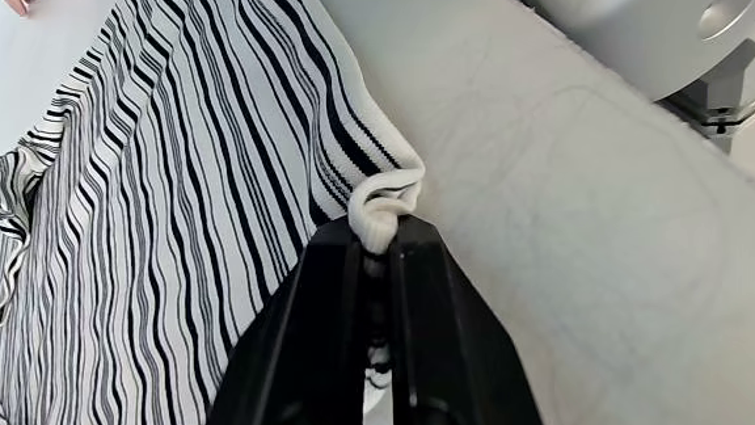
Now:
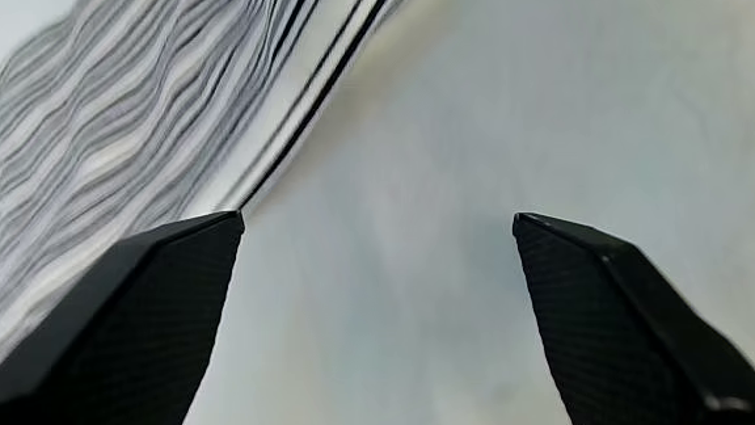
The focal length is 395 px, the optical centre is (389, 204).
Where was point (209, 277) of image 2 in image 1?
on the gripper
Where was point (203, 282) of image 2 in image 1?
on the gripper
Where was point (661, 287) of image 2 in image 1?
on the gripper
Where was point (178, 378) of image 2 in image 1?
on the gripper
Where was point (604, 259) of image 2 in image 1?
on the gripper
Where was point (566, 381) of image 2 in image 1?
on the gripper
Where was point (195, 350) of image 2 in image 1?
on the gripper
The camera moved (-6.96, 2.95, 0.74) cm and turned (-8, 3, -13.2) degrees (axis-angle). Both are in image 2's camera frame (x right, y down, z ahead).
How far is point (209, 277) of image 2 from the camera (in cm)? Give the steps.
Same point in image 1: it moves with the camera, so can't triangulate
Depth by eye ≈ 8.5 cm
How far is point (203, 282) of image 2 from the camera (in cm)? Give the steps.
Same point in image 1: it moves with the camera, so can't triangulate
Depth by eye ≈ 8.2 cm
